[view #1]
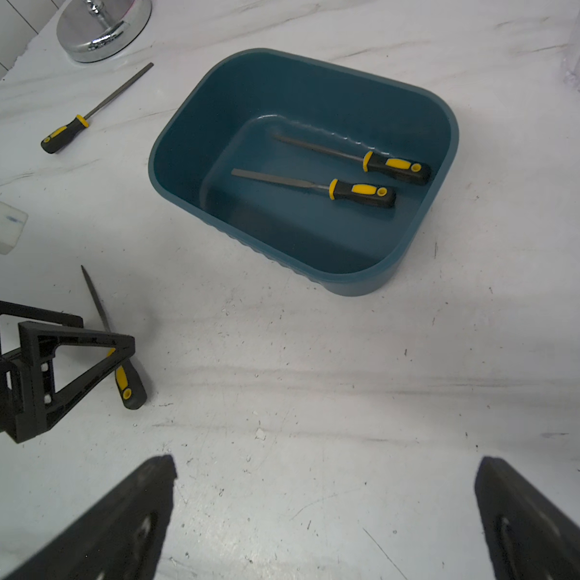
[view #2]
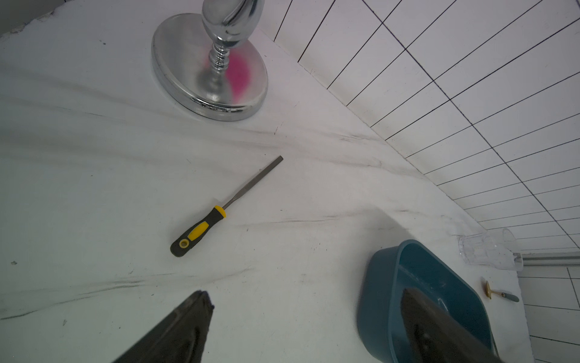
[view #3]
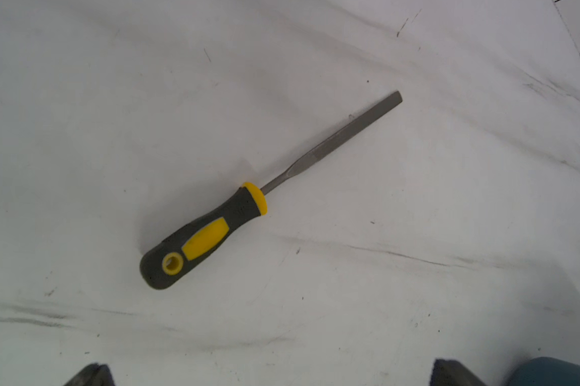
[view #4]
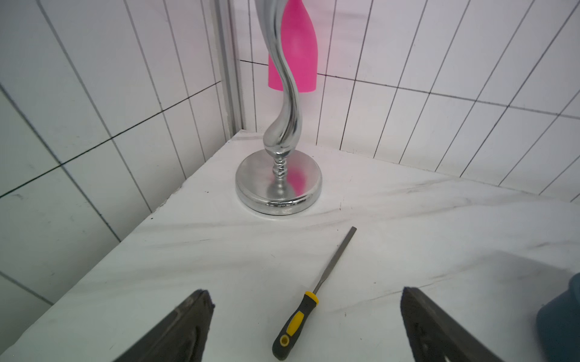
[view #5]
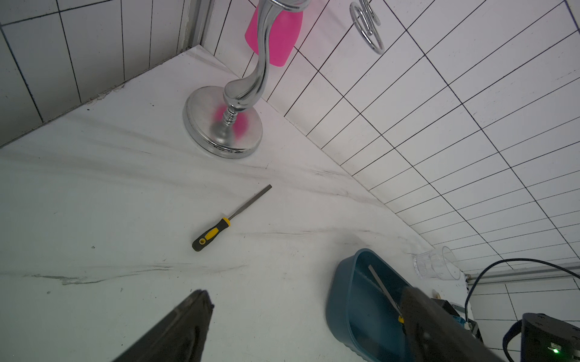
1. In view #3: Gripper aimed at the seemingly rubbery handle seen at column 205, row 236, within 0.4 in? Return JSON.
{"estimate": false}
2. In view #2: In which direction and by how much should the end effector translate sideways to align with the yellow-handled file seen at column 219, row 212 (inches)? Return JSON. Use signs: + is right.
{"right_in": -3.4}
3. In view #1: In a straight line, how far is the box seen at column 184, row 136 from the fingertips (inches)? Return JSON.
{"estimate_in": 12.5}
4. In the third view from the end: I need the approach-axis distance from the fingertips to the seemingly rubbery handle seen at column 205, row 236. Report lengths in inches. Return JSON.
{"estimate_in": 2.3}
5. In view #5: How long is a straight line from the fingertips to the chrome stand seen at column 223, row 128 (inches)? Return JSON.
{"estimate_in": 13.6}
